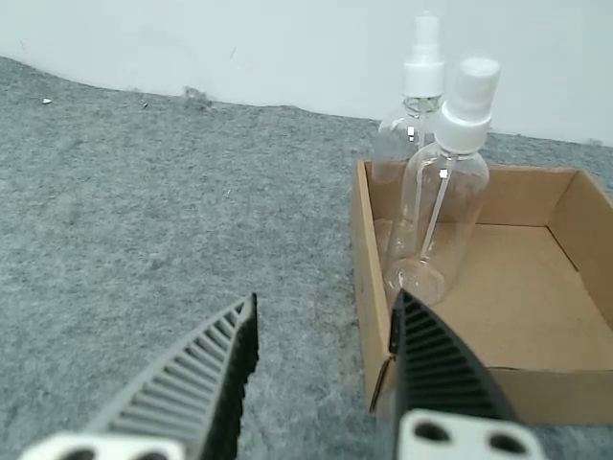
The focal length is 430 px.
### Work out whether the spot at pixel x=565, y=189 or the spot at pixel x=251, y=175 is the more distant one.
The spot at pixel x=251, y=175.

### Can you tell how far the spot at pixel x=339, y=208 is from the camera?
36.6 cm.

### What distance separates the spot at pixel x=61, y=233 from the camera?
33.7 cm.

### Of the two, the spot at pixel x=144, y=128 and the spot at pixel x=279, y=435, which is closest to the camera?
The spot at pixel x=279, y=435.

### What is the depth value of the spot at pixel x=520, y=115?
45.4 cm.

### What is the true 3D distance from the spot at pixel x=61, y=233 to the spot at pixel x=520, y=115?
44.7 cm.

